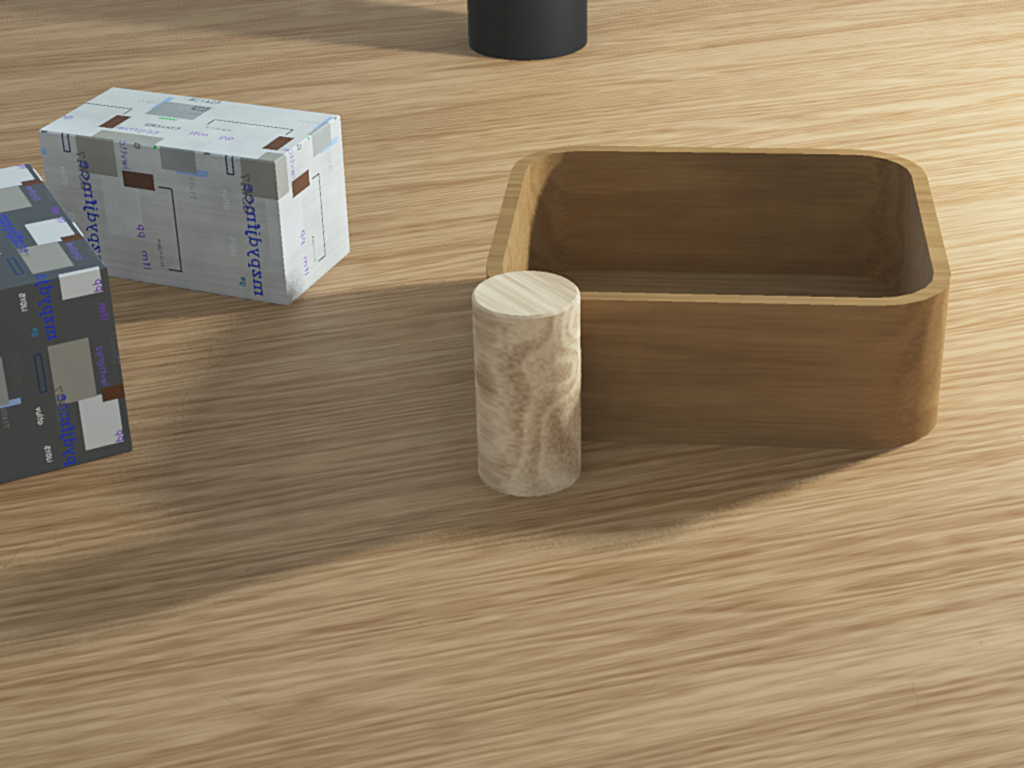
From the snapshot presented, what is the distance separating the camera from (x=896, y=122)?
104.9 centimetres

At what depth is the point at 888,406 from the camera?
725 mm

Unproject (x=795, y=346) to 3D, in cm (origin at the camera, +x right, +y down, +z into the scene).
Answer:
(10.9, -1.4, 71.6)

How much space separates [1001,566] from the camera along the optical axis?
660 mm

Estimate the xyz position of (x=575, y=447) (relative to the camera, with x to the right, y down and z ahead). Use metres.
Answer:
(0.024, 0.024, 0.710)

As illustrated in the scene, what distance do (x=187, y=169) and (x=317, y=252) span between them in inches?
2.88

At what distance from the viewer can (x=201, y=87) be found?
3.709 feet

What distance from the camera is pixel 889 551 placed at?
670mm

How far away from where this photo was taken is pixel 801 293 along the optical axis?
0.852 meters

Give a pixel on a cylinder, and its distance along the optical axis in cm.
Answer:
[527,382], 68.4 cm

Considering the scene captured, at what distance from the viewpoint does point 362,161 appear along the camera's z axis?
40.05 inches

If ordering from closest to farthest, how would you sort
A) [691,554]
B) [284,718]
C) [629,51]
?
1. [284,718]
2. [691,554]
3. [629,51]

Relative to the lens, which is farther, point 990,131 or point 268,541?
point 990,131

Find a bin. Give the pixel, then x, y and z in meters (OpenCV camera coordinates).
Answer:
[740,248], at (0.106, -0.063, 0.867)

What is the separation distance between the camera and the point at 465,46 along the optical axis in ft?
3.895

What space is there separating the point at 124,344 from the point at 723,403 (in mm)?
275

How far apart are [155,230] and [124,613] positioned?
269 millimetres

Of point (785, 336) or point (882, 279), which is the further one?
point (882, 279)

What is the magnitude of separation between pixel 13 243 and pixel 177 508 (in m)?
0.124
